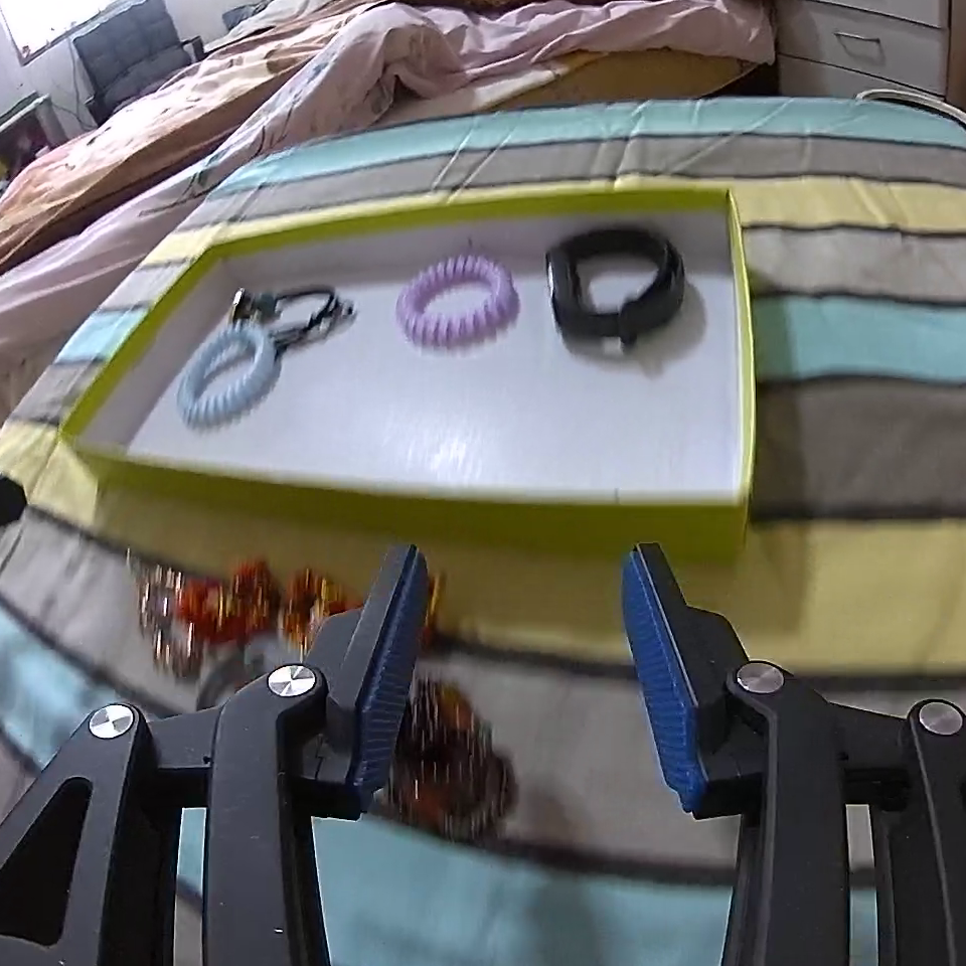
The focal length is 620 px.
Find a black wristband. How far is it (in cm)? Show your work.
Location: (622, 324)
Opposite edges: (551, 295), (685, 280)
Span in the image = sqrt((685 - 551)**2 + (295 - 280)**2) = 135 px
Physical span ~ 5.1 cm
Depth = focal length * physical span / span in the image = 620 * 5.1 / 135 = 23.4 cm
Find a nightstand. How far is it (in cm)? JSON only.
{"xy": [878, 10], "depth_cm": 83.2}
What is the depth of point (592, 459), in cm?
19.8
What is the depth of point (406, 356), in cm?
25.2
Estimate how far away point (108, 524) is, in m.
0.23
